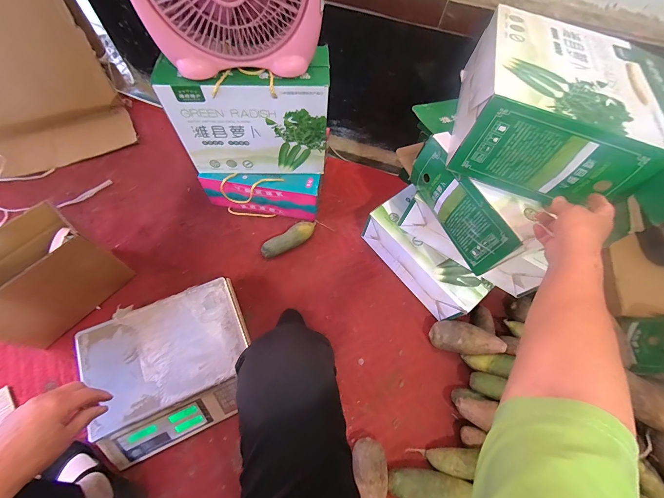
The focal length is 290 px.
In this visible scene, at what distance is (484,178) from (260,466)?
0.561m

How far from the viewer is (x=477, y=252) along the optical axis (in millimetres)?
555

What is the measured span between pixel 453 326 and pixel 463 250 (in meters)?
0.255

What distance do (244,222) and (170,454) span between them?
61.2cm

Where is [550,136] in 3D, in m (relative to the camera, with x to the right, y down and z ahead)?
(0.315, -0.163, 0.418)

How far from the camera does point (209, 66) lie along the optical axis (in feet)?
1.932

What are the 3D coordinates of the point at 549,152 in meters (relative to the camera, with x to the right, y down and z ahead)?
(0.324, -0.145, 0.433)

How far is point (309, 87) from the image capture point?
1.998ft

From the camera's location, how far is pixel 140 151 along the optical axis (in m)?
1.036

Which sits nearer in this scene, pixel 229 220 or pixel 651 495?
pixel 651 495

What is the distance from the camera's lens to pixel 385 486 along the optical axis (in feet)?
2.027

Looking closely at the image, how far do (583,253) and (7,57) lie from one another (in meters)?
1.335

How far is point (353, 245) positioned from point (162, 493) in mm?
743

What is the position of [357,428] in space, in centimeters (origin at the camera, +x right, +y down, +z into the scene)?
(6.2, 43.8, 70.6)

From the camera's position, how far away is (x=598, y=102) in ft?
1.408

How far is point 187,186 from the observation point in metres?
0.945

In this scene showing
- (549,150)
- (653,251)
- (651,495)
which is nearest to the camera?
(549,150)

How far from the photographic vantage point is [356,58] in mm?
846

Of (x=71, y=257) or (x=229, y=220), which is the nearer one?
(x=71, y=257)

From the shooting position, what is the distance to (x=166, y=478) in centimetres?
63.5

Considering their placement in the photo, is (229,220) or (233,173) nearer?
(233,173)

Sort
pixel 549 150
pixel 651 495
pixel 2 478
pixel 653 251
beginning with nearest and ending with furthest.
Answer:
pixel 2 478
pixel 549 150
pixel 651 495
pixel 653 251

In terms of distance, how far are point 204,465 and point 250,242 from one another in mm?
560
